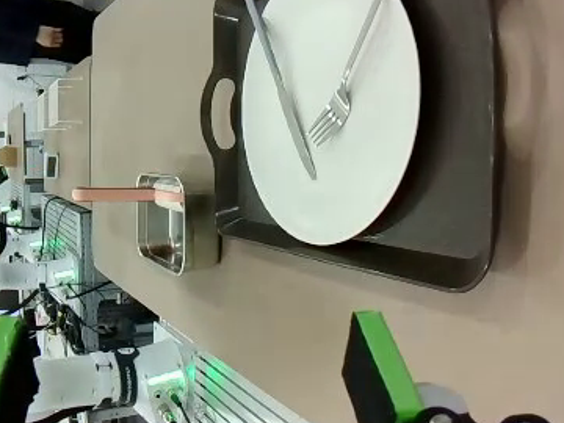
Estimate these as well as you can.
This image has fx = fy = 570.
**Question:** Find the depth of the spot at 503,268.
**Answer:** 37 centimeters

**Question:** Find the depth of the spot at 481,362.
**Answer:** 39 centimeters

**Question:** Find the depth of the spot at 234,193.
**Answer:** 67 centimeters

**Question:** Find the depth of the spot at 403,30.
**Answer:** 41 centimeters

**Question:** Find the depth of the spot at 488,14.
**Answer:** 34 centimeters

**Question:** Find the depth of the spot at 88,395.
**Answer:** 108 centimeters

